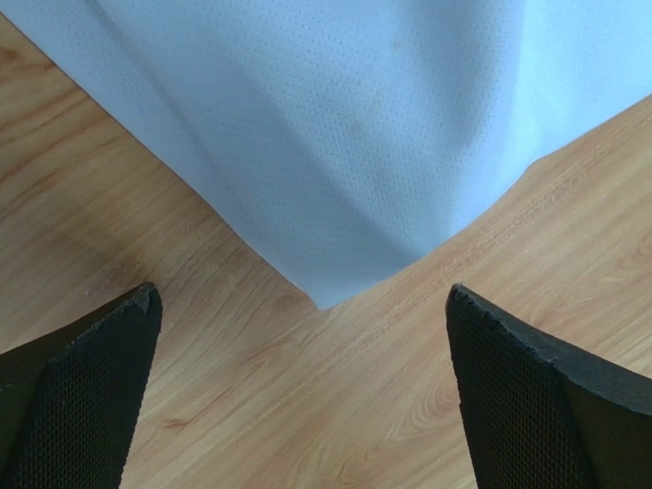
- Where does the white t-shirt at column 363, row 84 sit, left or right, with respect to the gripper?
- right
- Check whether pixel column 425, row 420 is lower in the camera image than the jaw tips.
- yes
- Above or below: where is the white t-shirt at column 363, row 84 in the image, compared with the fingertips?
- above
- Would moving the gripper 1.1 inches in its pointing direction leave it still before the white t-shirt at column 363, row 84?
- no
